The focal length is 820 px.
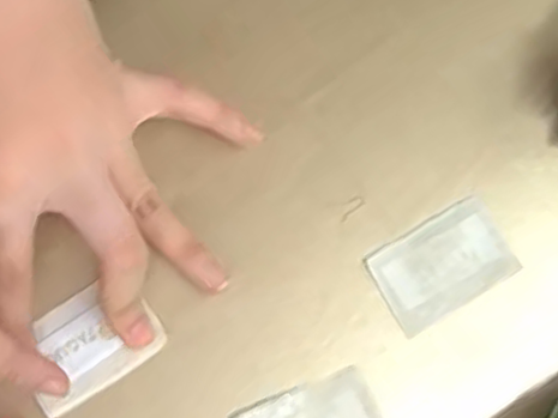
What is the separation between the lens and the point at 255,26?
1.127ft

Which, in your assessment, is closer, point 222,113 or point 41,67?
point 41,67

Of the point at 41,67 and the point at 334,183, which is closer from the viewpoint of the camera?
the point at 41,67

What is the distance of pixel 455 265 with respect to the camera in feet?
1.067

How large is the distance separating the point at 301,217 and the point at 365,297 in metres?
0.041

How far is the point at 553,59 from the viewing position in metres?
0.348

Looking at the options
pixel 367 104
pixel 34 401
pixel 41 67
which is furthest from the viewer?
pixel 367 104

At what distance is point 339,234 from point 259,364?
6.1cm

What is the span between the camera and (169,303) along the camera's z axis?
0.321 meters

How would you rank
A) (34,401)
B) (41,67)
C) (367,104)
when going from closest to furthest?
(41,67)
(34,401)
(367,104)

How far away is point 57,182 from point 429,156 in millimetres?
148

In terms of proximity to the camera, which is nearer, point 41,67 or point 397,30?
point 41,67

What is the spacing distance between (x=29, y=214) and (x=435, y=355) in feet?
0.533

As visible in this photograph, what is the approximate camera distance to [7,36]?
273 millimetres

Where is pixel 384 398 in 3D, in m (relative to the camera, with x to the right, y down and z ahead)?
(0.041, 0.073, 0.315)

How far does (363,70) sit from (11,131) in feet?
0.478

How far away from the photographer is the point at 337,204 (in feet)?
1.087

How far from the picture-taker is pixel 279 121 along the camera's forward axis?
0.336 m

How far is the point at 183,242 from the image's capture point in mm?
316

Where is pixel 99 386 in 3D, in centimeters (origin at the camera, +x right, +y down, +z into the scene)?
(-6.9, 6.8, 31.2)

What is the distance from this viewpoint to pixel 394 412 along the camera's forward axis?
12.33 inches

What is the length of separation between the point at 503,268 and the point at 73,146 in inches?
6.77

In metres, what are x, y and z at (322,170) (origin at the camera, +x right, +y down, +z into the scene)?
(0.018, -0.016, 0.333)
